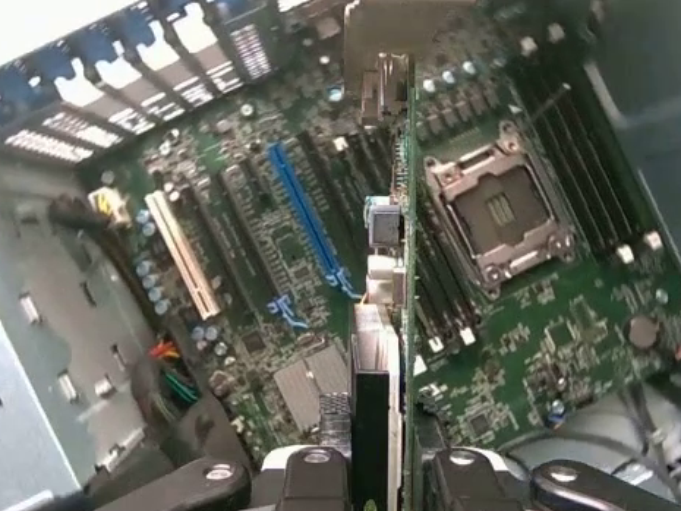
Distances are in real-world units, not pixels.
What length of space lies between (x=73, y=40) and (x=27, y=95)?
34mm

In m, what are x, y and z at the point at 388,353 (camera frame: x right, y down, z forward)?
(0.011, 0.022, 0.132)

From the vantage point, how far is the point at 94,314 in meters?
0.315

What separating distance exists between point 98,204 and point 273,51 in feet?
0.452

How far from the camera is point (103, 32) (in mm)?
252

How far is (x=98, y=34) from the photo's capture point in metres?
0.250

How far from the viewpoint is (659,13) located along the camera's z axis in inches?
11.11

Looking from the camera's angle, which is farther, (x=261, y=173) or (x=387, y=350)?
(x=261, y=173)

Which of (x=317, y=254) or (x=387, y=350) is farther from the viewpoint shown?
(x=317, y=254)

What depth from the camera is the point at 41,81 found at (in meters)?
0.263

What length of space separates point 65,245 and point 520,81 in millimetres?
296

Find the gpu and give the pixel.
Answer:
[385,274]

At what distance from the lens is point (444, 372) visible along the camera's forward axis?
0.380 m

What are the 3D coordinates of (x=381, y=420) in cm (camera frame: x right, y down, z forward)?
(0.9, 3.6, 12.5)

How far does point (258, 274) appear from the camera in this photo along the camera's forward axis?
0.376 metres

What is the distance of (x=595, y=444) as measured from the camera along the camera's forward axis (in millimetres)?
385

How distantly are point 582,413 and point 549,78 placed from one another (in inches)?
8.83

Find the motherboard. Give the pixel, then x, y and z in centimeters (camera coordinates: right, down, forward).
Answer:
(573,318), at (15.4, 4.2, 38.0)

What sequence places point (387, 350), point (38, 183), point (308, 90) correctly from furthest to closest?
point (308, 90) → point (38, 183) → point (387, 350)
